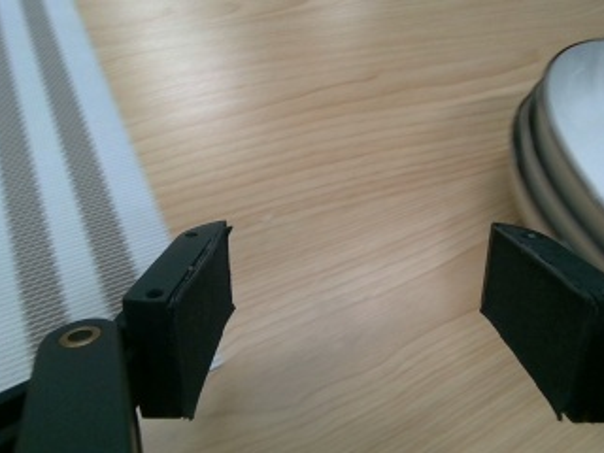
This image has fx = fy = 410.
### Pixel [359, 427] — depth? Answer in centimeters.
12.1 centimeters

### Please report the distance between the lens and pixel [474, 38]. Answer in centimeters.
28.0 centimeters

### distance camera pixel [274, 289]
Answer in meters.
0.146 meters

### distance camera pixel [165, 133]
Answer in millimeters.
186 millimeters

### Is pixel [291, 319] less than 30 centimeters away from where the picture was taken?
yes

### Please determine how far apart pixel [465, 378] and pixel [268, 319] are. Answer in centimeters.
6.8 centimeters

